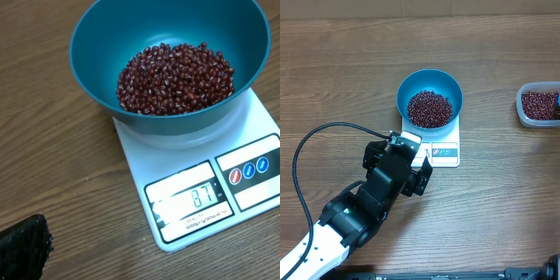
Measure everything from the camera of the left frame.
How far do you have to raise or lower the gripper, in its own frame, to point straight at the blue bowl at column 170, row 63? A rough figure will do.
Up by 0.03 m
How far in front of the end effector tip, along its axis, is the blue bowl at column 170, row 63? A rough figure will do.
0.20 m
Do we move right or left to line up with the white scale at column 223, row 183?
Right
How far in the gripper's pointing direction does the white scale at column 223, row 183 lie beyond the fingertips? A rough figure will do.
0.12 m
